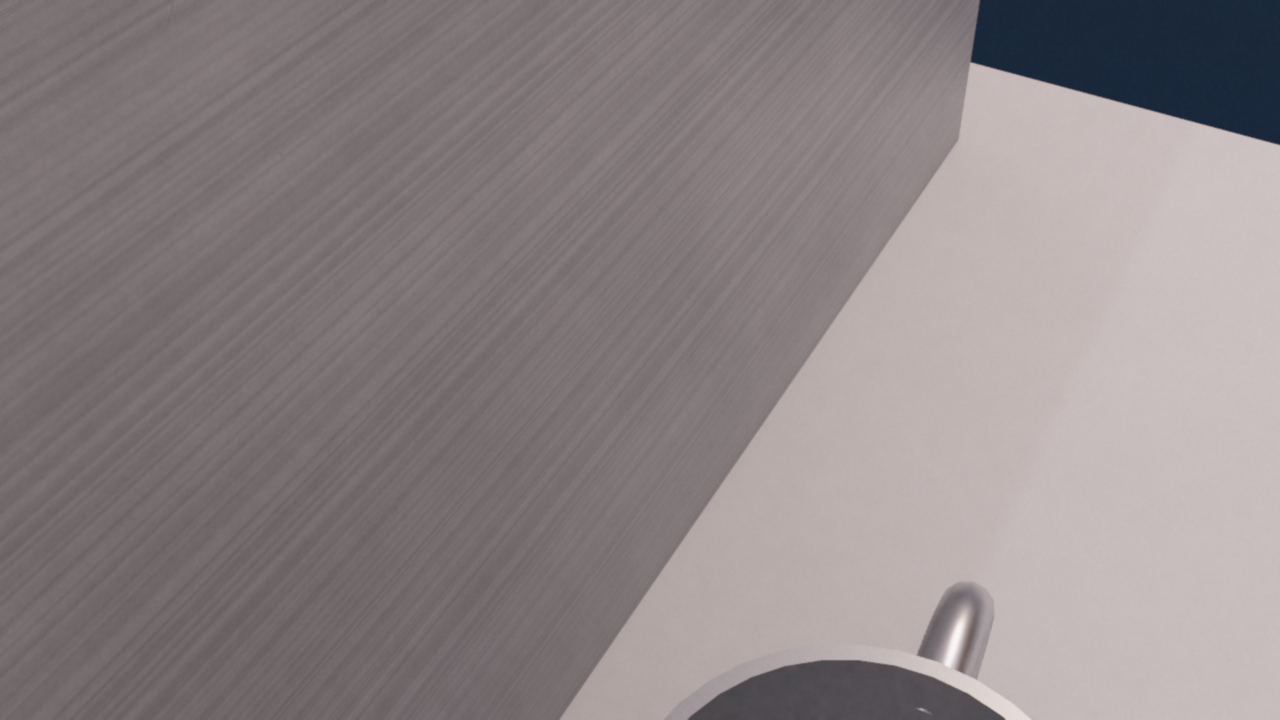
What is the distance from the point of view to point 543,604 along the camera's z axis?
0.255 meters

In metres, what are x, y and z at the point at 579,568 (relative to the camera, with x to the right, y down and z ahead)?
(-0.013, 0.046, 0.266)

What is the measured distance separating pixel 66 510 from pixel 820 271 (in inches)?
9.64

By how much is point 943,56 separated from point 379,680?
0.271 metres

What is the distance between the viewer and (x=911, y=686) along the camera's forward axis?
0.674ft

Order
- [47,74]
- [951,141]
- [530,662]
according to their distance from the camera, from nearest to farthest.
[47,74], [530,662], [951,141]

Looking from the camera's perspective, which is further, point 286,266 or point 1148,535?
point 1148,535

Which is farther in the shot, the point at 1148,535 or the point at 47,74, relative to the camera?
the point at 1148,535

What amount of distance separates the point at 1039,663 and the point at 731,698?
4.62 inches

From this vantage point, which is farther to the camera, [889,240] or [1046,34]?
[1046,34]

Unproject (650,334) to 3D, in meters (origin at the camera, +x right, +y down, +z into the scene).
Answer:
(0.002, -0.005, 0.257)

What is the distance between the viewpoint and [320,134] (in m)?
0.149

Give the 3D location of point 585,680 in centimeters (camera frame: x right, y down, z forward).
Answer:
(-1.3, 7.7, 29.2)

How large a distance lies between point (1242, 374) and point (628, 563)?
0.191 meters

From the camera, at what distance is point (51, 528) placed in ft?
0.437

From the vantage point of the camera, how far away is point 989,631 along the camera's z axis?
0.243 m

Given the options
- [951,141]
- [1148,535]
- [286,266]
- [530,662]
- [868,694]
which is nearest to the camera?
[286,266]

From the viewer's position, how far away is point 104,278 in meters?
0.128

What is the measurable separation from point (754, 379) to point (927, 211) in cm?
12.0

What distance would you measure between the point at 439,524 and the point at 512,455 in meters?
0.021

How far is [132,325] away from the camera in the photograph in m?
0.134

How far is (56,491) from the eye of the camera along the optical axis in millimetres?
132

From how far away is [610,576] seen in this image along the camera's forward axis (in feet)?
0.930
